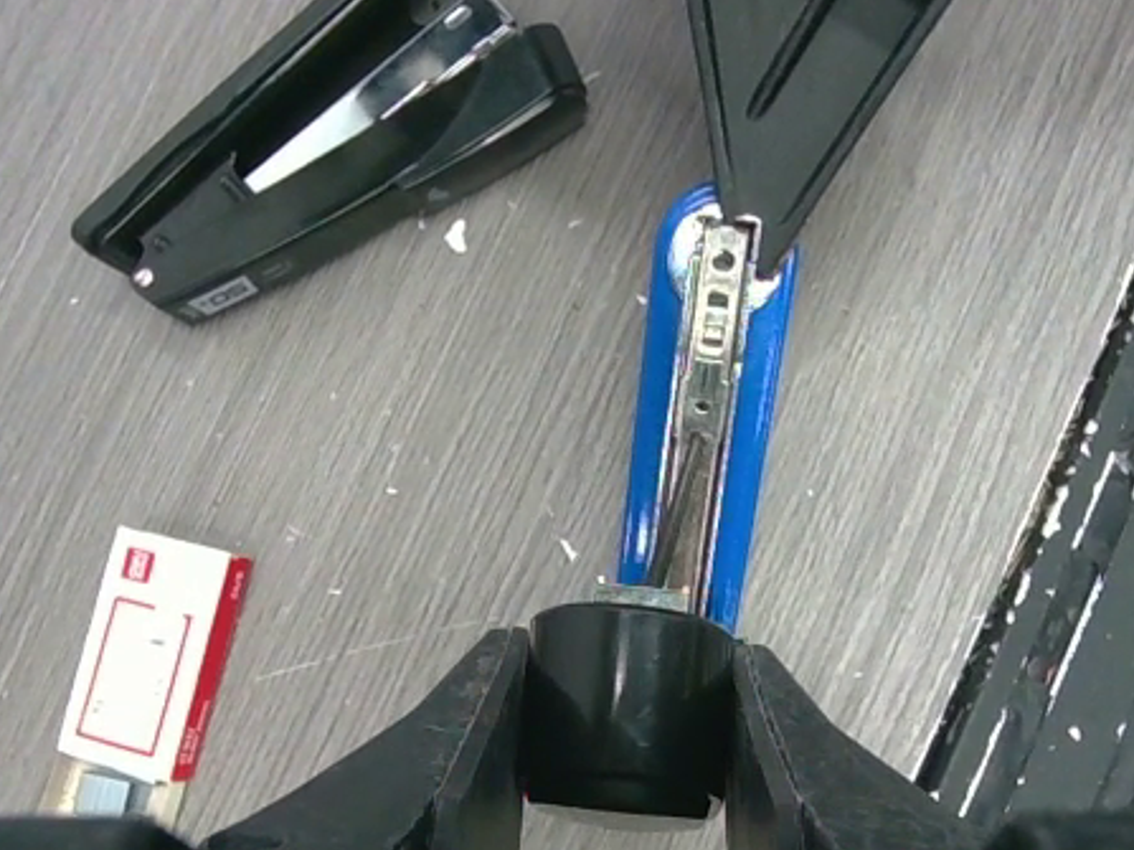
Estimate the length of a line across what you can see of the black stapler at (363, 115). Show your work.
Actual size ≈ 13.7 cm
Edge pixels: (132, 281), (508, 13)
Apparent size = √((508 − 132)² + (281 − 13)²) = 462 px
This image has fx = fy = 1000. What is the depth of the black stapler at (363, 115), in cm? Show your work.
Depth = focal length × actual size ÷ apparent size = 1000 × 13.7 ÷ 462 = 29.7 cm
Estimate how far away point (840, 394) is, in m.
0.288
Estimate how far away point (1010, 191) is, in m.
0.291
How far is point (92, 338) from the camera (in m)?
0.323
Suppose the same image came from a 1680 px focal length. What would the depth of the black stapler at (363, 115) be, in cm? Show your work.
Depth = focal length × actual size ÷ apparent size = 1680 × 13.7 ÷ 462 = 49.8 cm
